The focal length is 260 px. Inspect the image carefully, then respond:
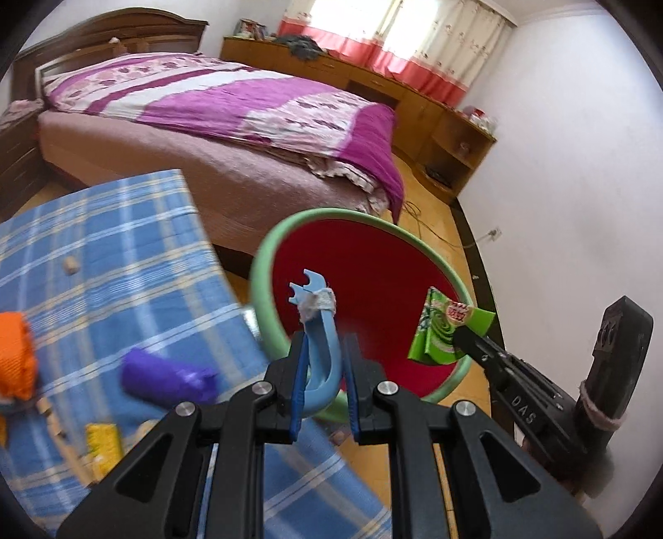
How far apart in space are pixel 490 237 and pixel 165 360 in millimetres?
1775

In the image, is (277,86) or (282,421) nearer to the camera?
(282,421)

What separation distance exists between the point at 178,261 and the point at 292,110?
824 millimetres

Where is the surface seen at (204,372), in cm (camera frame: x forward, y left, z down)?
(14.6, 8.3, 6.5)

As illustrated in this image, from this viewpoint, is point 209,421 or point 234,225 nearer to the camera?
point 209,421

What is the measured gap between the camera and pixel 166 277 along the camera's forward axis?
0.205 meters

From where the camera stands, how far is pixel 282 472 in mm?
138

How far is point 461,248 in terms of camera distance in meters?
1.698

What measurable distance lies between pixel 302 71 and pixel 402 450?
313.7 centimetres

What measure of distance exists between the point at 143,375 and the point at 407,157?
2.895m

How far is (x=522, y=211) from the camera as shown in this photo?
115.8 centimetres

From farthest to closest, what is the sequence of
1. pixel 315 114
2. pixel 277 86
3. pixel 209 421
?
pixel 277 86, pixel 315 114, pixel 209 421

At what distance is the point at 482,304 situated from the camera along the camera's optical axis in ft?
4.211

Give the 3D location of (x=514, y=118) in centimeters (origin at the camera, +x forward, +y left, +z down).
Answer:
(134.6, -149.8, -125.5)

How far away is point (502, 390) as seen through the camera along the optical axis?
110 mm

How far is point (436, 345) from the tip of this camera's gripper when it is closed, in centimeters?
9.4

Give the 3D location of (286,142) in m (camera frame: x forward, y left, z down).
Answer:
(0.589, 0.107, -0.341)

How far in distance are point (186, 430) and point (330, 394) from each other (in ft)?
0.211

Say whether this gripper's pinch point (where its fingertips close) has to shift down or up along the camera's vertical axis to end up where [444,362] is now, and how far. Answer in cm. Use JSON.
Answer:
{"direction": "down", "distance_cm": 3.2}

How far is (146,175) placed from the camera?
0.930ft

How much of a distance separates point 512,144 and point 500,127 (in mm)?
350

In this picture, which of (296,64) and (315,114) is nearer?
(315,114)

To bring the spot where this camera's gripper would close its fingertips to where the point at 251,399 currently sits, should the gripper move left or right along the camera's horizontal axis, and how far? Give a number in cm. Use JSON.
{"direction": "left", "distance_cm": 2.3}

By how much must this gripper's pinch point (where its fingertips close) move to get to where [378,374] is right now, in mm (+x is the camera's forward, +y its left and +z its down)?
(-43, -19, 2)

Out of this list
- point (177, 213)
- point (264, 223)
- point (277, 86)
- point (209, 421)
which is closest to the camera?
point (209, 421)

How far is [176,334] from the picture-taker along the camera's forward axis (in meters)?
0.177

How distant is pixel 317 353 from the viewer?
11.9cm
